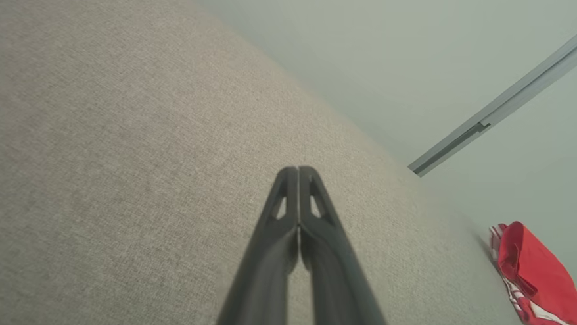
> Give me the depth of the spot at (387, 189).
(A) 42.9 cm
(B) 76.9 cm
(A)
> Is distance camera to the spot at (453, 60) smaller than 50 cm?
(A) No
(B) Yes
(A)
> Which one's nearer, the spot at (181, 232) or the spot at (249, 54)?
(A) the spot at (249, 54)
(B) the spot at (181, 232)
(B)
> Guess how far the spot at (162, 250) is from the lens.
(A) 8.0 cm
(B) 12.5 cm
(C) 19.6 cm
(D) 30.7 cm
(C)
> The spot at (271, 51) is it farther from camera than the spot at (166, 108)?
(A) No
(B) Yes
(B)
